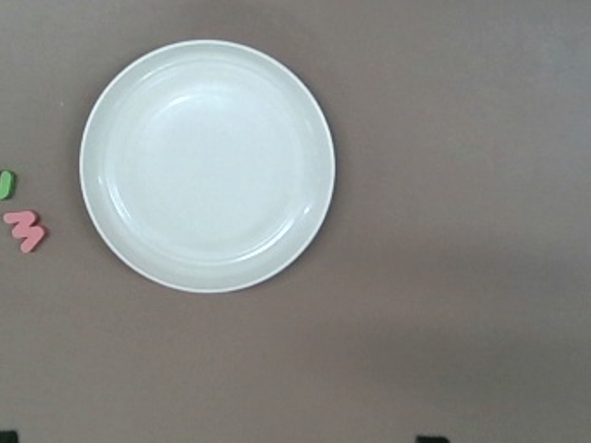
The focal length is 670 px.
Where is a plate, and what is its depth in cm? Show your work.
Pixel: (206, 160)
Edges: (80, 166), (334, 166)
Apparent size = 334 - 80 = 254 px
Actual size: about 19.7 cm
Distance = focal length * actual size / apparent size = 670 * 19.7 / 254 = 52.0 cm
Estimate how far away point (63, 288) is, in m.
0.561
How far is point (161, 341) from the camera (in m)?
0.571
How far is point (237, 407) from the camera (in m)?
0.582
